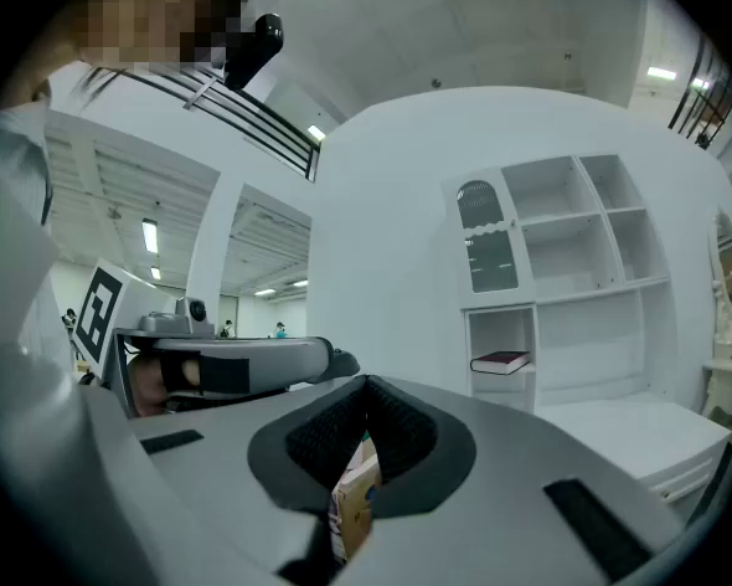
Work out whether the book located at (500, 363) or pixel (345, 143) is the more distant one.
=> pixel (345, 143)
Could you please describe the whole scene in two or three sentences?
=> A wide-angle view looks past a grey gripper with dark, textured jaws into a bright indoor space with white walls. On the right stands a furniture unit with open compartments and a glazed door, mostly empty. On the left are another grey device with a square black-and-white marker, part of a person, and openings onto a larger room with ceiling lights.
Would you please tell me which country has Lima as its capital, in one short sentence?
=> Lima is the capital of Peru.
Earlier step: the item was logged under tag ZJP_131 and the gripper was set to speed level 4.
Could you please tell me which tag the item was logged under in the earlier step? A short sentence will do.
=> The item was logged under tag ZJP_131.
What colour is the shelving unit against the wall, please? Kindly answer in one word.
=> White
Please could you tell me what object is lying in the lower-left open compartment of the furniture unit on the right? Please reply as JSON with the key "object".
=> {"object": "book"}
